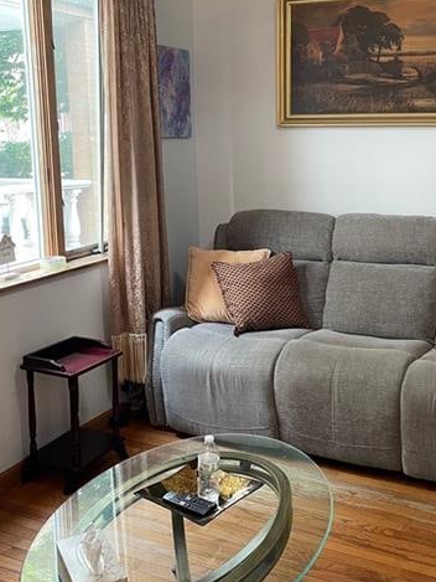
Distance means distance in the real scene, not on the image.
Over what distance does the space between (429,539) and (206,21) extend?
9.94ft

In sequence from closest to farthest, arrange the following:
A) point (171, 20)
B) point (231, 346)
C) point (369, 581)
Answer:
point (369, 581), point (231, 346), point (171, 20)

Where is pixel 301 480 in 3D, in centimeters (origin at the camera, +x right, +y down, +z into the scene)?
(26, 59, 225)

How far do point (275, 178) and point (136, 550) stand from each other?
2.57 meters

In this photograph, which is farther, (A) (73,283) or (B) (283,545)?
(A) (73,283)

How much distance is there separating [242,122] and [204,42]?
533 millimetres

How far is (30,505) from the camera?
9.73 ft

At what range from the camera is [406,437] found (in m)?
2.89

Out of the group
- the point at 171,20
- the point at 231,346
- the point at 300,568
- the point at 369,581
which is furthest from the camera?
the point at 171,20

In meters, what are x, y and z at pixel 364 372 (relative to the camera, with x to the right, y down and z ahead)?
(0.62, 0.34, 2.95)

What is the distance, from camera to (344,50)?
3.71m

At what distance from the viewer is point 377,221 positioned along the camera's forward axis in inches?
140

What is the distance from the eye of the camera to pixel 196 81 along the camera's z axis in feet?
13.7

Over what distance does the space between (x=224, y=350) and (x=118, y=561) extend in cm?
149

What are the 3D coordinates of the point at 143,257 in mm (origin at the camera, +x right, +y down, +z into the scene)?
(-377, -171, 3549)

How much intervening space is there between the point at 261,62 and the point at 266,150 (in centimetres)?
51

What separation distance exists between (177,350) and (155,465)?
1.02m

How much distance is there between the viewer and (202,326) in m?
3.52

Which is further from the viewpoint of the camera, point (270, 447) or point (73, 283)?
point (73, 283)

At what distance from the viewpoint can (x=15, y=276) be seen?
10.2 feet

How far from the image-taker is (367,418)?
9.68 feet

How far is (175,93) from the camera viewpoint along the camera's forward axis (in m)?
3.99
